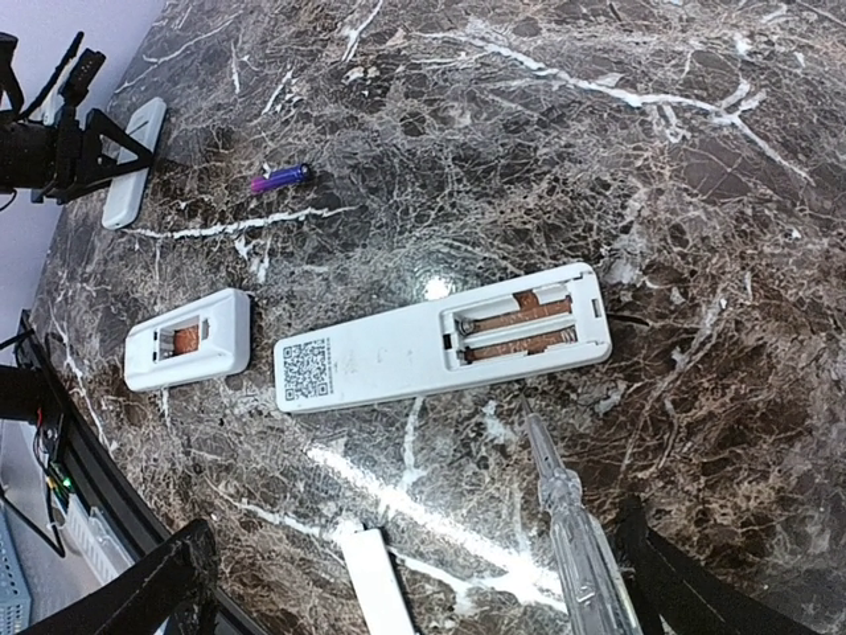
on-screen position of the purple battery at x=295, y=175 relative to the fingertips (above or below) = Above
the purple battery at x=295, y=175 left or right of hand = Left
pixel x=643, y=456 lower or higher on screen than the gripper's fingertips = Higher
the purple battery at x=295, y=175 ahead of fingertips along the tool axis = 7.8 inches
